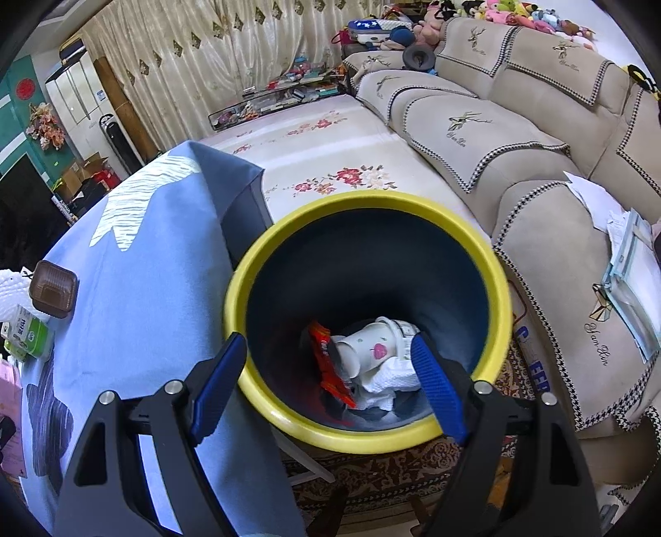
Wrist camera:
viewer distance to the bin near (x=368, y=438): 5 inches
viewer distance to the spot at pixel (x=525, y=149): 22 inches
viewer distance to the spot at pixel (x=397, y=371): 12 inches
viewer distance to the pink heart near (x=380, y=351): 13 inches
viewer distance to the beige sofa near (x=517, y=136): 24 inches
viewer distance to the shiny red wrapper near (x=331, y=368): 12 inches
